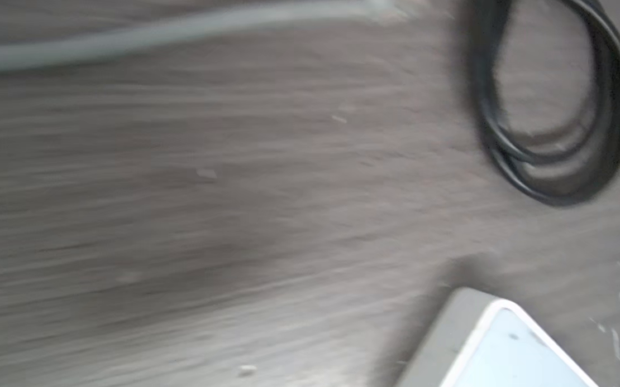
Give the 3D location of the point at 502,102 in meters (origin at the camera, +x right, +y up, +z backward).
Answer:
(0.090, 0.039, -0.180)

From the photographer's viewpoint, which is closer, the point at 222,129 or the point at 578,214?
the point at 222,129

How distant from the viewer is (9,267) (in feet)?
0.381

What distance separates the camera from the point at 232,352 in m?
0.138

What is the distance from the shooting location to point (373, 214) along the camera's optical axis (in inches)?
6.21

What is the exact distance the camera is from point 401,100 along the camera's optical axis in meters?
0.162

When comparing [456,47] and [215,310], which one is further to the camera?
[456,47]

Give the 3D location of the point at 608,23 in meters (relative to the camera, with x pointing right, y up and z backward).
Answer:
(0.144, 0.076, -0.188)

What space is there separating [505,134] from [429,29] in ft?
0.174

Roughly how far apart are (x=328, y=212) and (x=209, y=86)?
0.063 metres

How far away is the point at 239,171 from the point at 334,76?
5.2cm

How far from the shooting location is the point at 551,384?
0.160 meters

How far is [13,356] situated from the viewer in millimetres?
116

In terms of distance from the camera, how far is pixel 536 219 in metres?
0.187

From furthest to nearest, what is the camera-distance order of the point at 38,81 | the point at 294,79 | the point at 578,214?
1. the point at 578,214
2. the point at 294,79
3. the point at 38,81

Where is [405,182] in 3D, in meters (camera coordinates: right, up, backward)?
(0.041, 0.004, -0.163)

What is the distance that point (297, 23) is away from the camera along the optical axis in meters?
0.148

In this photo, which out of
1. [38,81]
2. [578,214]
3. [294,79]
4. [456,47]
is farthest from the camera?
[578,214]

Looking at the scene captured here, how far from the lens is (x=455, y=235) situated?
0.171 m

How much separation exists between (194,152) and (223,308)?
0.179ft

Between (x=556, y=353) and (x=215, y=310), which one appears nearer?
(x=215, y=310)

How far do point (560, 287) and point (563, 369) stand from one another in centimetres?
4.4

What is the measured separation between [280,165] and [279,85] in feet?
0.093
